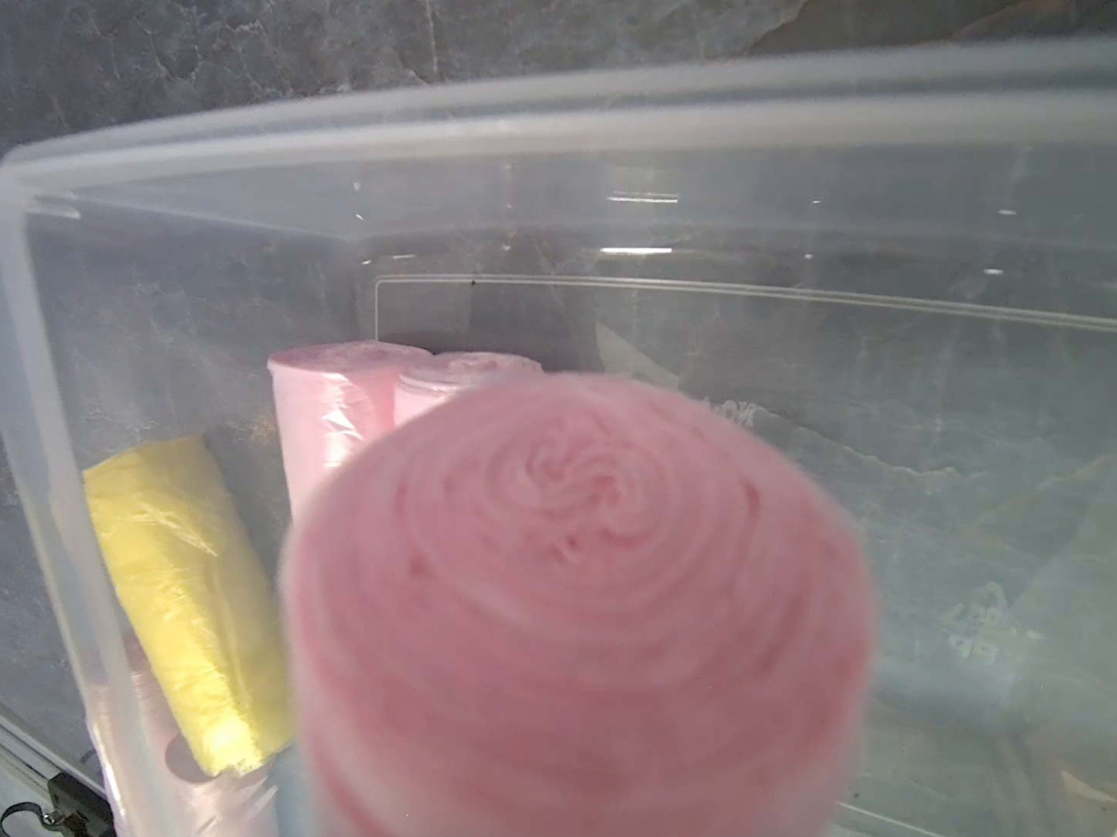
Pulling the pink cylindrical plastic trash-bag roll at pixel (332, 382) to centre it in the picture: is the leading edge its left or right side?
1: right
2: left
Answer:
1
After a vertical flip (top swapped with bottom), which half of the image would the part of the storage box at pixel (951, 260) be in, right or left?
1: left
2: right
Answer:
2
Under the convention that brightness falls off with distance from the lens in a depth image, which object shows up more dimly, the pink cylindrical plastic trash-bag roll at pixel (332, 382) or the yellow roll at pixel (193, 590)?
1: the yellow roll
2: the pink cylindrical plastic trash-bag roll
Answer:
1
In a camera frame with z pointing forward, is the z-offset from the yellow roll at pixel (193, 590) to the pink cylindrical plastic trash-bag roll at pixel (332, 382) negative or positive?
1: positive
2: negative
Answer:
2
